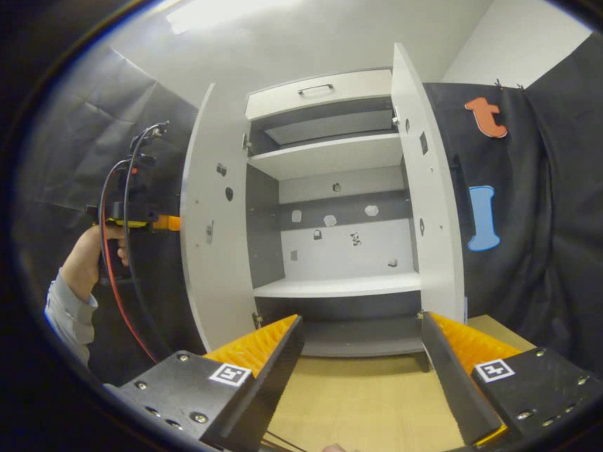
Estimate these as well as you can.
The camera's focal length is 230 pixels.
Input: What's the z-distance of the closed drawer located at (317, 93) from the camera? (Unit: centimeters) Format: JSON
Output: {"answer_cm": 60.1}
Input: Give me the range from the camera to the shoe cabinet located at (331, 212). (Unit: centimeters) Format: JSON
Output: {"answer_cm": 86.3}
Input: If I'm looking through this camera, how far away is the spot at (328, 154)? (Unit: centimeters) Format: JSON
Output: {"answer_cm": 66.6}
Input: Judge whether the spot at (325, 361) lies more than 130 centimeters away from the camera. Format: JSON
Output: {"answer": false}
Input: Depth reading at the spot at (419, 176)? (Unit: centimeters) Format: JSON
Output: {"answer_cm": 37.8}
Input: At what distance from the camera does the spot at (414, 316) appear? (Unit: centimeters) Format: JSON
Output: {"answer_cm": 73.8}
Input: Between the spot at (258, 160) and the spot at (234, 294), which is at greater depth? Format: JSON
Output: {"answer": "spot at (258, 160)"}
